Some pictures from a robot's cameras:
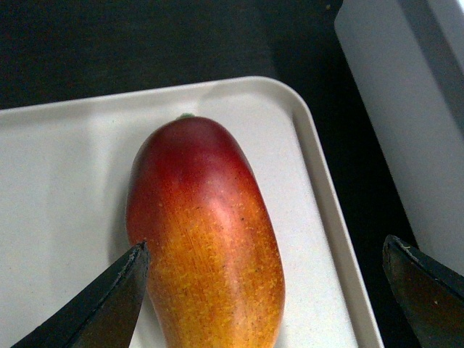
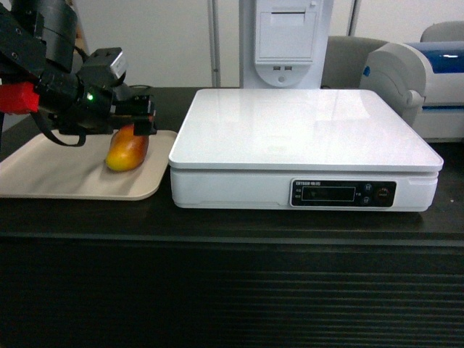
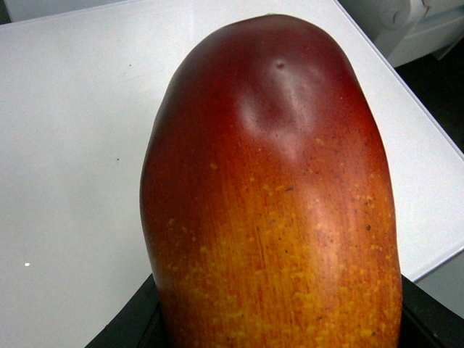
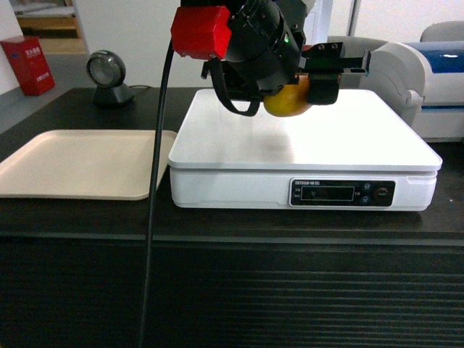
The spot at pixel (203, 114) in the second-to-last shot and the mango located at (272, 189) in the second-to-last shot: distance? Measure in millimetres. 22 millimeters.
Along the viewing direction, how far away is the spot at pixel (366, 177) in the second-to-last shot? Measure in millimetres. 62 millimeters.
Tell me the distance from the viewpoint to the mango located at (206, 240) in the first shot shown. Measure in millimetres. 105 millimeters.
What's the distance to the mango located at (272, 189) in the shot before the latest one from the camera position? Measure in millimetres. 58 millimeters.
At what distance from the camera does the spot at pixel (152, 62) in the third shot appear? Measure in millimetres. 232 millimeters.
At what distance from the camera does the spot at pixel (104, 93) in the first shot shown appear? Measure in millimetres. 183 millimeters.
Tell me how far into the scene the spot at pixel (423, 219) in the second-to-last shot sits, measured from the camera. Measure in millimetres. 201 millimeters.
